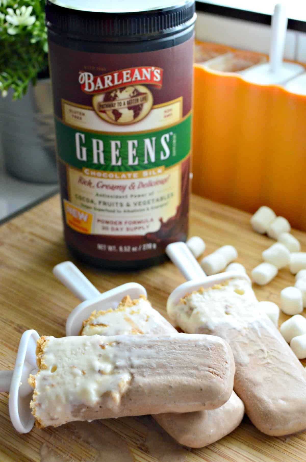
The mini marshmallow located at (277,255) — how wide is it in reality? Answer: Roughly 0.014 metres.
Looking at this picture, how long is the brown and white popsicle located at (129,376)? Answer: Roughly 0.095 metres.
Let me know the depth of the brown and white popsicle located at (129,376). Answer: Roughly 0.394 metres.
